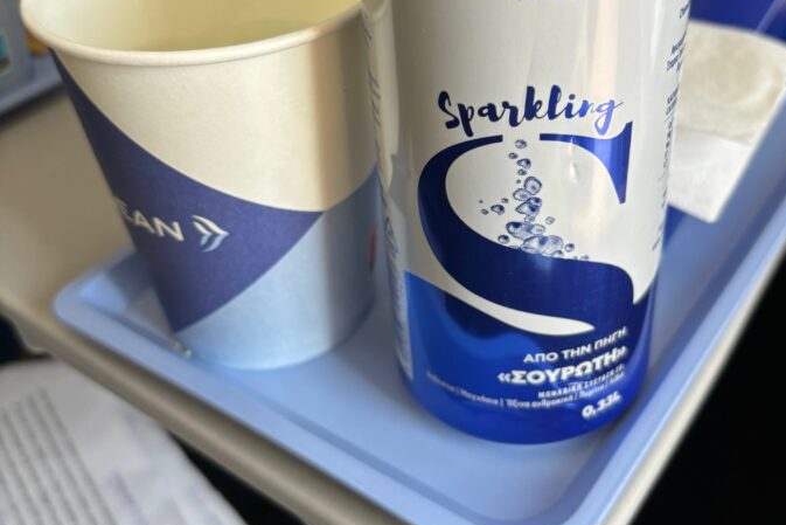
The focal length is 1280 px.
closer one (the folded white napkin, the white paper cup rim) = the white paper cup rim
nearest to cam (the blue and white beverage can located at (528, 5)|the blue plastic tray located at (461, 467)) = the blue and white beverage can
